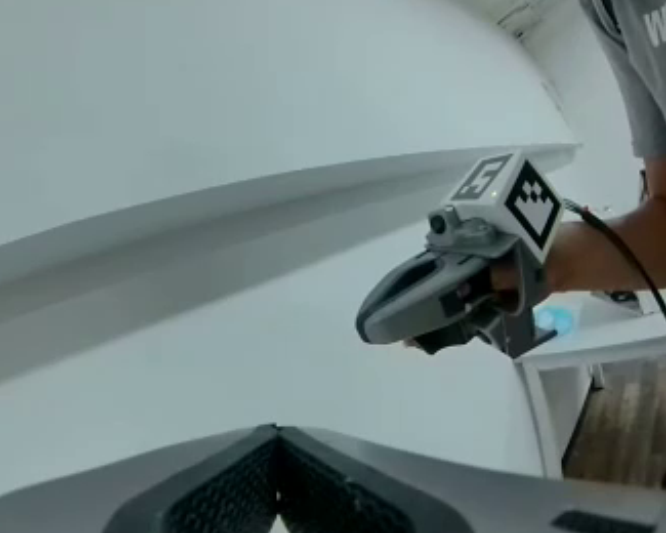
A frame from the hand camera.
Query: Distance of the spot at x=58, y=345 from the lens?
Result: Its depth is about 38 cm.
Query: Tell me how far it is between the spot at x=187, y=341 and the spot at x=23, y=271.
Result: They're about 31 cm apart.
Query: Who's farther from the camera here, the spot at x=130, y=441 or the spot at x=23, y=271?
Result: It's the spot at x=130, y=441.
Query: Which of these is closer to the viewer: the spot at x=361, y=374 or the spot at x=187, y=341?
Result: Closer: the spot at x=187, y=341
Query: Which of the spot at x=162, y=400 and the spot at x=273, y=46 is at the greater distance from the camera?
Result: The spot at x=273, y=46 is farther.
